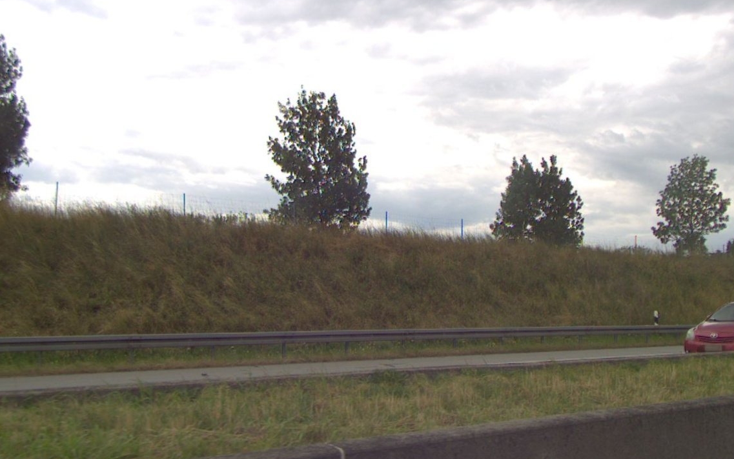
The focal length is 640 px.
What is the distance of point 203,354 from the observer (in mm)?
15387

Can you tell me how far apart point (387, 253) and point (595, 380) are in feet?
80.7

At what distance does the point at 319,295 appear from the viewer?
75.6 feet

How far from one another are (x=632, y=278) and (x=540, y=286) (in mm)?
6640

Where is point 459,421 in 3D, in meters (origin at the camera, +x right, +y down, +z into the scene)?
(0.43, 0.86, 2.94)

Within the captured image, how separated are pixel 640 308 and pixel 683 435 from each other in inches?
1208

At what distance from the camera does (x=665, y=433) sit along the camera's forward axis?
352 centimetres

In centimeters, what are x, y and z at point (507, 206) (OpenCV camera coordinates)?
(914, -139, 4235)

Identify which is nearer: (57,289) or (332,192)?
(57,289)

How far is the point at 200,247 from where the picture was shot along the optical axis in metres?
23.5

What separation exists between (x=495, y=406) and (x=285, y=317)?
58.2 ft

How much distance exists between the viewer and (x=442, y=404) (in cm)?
375

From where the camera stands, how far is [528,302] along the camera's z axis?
94.4 feet

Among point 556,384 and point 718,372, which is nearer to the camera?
point 556,384

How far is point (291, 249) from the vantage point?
25398 millimetres

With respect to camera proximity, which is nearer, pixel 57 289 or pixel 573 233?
pixel 57 289

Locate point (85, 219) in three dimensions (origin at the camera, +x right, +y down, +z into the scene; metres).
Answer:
(-10.09, -0.34, 22.37)

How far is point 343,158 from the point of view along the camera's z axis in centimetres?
3182

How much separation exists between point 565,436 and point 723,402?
151 centimetres

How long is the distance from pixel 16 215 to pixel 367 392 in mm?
21231

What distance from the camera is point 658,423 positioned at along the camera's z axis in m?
3.51

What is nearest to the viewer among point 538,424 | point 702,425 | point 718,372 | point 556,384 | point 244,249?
point 538,424

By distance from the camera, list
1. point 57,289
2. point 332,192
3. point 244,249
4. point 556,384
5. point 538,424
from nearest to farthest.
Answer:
point 538,424, point 556,384, point 57,289, point 244,249, point 332,192
